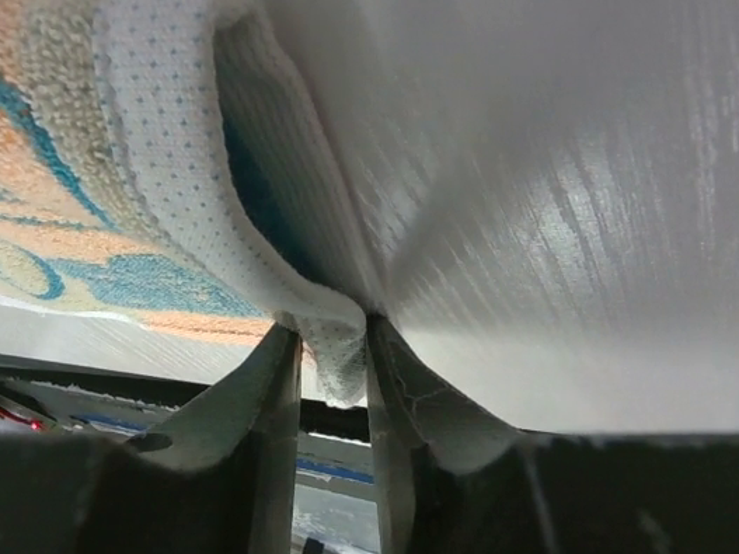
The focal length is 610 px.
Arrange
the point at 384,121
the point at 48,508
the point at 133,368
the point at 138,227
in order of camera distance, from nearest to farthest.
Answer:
the point at 48,508, the point at 384,121, the point at 138,227, the point at 133,368

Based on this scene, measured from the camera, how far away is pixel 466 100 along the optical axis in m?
0.080

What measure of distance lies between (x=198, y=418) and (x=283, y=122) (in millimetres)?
45

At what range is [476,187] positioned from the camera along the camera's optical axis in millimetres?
95

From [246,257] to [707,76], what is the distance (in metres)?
0.075

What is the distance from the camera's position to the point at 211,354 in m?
0.226

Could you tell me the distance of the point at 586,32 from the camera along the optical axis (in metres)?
0.067

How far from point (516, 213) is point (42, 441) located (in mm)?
77

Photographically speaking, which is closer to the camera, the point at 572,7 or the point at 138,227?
the point at 572,7

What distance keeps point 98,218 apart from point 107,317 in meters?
0.124

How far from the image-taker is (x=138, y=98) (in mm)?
83

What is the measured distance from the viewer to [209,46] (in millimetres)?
77

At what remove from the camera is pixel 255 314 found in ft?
0.501

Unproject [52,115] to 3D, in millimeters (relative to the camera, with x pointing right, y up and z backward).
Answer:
(-48, 25, -89)

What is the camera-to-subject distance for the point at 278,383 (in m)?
0.105

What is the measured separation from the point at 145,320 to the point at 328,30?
0.151 metres

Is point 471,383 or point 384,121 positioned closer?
point 384,121

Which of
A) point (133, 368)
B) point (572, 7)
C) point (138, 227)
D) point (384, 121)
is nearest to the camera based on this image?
point (572, 7)

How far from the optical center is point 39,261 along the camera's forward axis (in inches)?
5.99

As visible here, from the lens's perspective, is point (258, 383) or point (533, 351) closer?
point (258, 383)

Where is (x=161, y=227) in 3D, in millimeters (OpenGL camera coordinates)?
(-38, 9, -108)

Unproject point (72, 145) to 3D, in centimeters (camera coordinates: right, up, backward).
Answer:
(-4.7, 2.1, -9.3)

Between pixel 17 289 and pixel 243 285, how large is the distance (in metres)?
0.107
